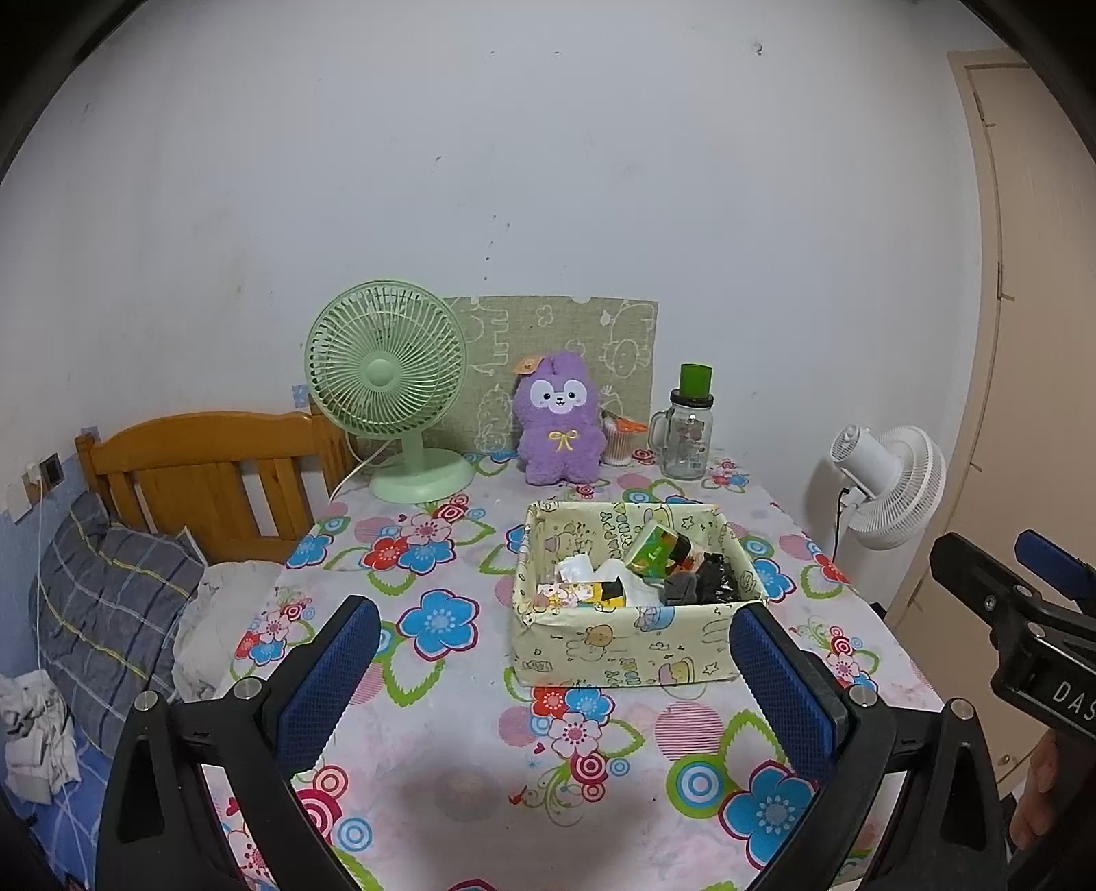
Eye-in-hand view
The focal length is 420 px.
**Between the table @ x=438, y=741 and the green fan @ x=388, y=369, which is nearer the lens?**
The table.

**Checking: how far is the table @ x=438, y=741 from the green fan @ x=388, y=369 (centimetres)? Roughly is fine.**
40 cm.

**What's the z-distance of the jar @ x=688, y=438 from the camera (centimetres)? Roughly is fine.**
64 cm.

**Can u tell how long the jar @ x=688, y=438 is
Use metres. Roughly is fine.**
0.19 m.

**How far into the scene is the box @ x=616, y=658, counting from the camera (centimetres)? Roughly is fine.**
29 cm.

